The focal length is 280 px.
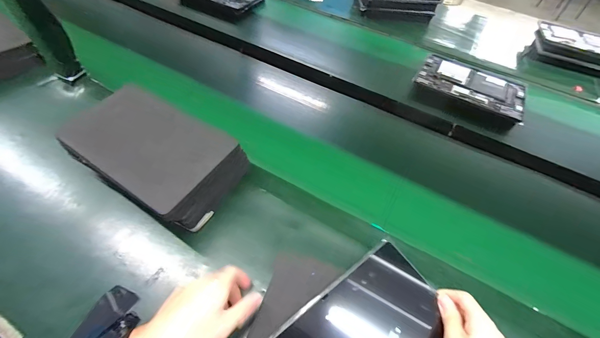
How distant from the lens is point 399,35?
38.65 inches

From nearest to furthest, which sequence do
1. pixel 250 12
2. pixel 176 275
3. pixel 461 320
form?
1. pixel 461 320
2. pixel 176 275
3. pixel 250 12

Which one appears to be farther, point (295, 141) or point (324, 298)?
point (295, 141)

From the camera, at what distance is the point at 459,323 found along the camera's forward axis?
33.2 centimetres

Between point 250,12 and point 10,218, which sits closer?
point 10,218

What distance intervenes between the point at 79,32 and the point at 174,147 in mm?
369

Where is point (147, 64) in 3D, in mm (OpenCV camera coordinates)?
(-373, -256, 693)

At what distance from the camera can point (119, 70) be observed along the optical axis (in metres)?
0.670

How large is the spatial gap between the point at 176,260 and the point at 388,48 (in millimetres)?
740

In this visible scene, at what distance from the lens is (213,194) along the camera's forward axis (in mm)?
446

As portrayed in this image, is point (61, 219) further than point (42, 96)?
No

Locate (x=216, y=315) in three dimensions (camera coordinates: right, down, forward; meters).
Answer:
(-0.094, 0.163, 0.318)

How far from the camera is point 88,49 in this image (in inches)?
23.88

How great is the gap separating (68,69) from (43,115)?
0.122 metres

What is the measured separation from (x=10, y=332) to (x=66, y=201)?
0.194m

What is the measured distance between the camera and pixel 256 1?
90.2cm

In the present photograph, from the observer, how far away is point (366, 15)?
36.57 inches

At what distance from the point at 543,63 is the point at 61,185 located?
1.264m

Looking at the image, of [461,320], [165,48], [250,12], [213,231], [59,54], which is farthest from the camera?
[250,12]

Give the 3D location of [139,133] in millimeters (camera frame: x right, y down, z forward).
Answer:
(-247, -55, 437)

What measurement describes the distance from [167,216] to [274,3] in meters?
0.841

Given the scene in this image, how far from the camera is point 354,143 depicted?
73.7cm

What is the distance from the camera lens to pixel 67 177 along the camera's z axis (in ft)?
1.683
